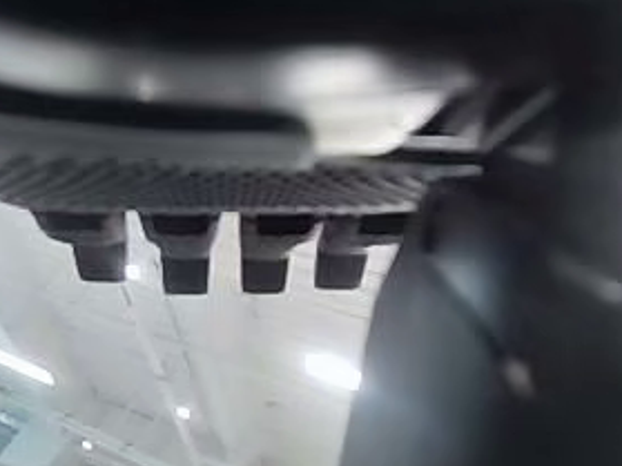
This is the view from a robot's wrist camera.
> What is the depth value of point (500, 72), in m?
0.053 metres or so.
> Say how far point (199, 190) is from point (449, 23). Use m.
It comes to 0.034 metres.
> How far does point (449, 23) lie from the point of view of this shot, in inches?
It's 2.0 inches away.
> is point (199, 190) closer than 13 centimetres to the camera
Yes
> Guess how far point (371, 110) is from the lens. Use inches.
It's 2.3 inches away.
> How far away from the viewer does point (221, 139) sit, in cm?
Point (221, 139) sits about 6.3 centimetres away.
